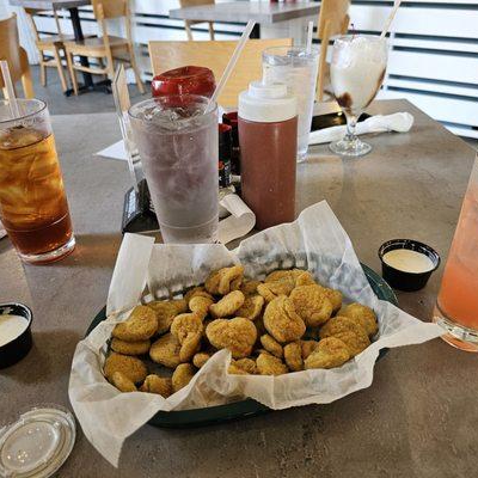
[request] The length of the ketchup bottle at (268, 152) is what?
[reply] 14.7 cm
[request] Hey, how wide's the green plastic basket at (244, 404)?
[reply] 12.6 cm
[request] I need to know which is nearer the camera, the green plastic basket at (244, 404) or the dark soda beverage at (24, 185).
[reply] the green plastic basket
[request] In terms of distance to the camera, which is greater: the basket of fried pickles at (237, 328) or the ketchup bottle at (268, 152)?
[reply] the ketchup bottle
